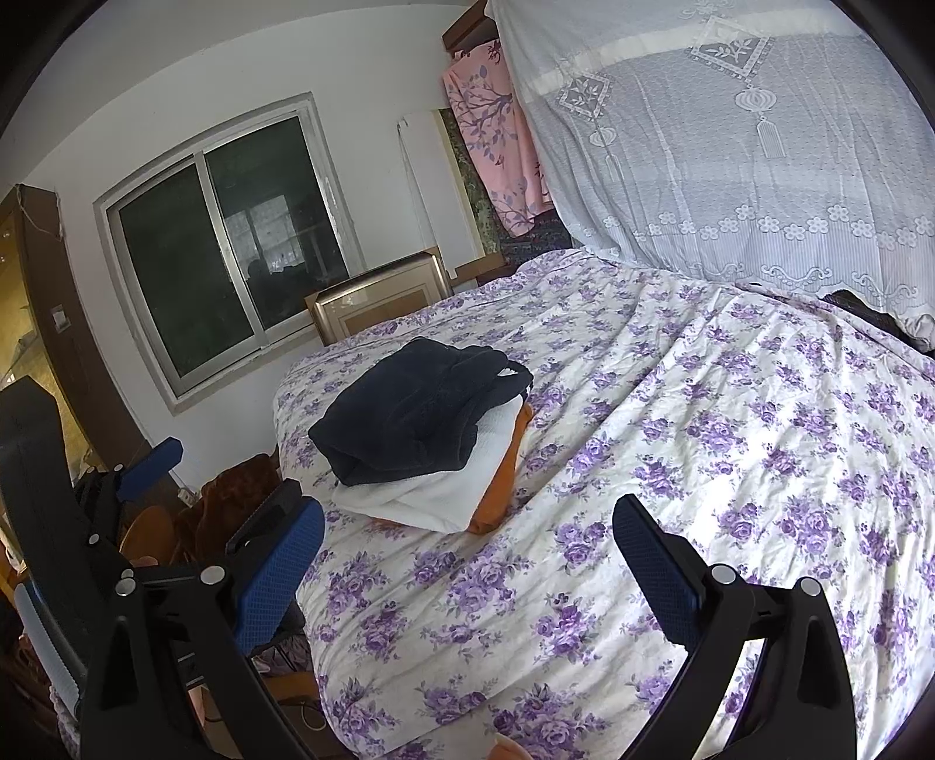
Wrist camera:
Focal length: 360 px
Width-wise, the navy garment comes in at 22.0 cm.
Along the camera's viewing axis, the navy garment is 31.7 cm out.
